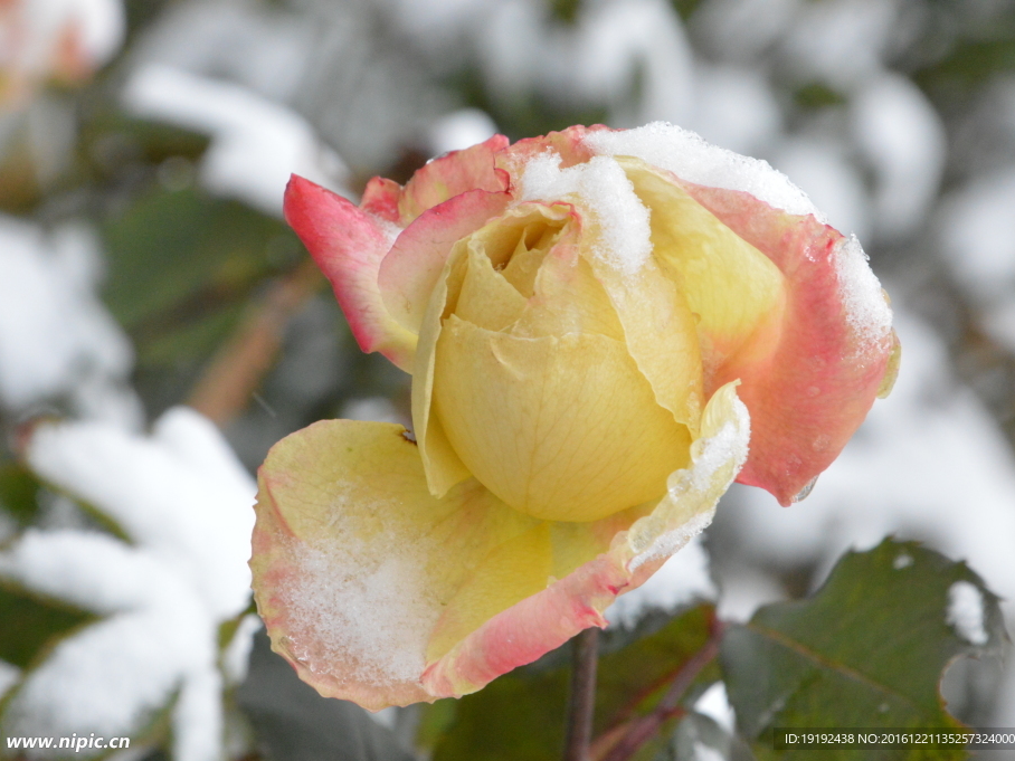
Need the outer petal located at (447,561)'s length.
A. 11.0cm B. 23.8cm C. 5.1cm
C.

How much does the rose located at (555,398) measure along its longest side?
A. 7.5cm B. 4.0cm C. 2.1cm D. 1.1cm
A.

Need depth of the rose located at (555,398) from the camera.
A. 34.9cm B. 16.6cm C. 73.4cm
B.

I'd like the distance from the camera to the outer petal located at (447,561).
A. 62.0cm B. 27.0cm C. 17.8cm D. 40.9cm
C.

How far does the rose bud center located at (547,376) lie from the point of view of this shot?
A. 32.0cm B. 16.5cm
B.

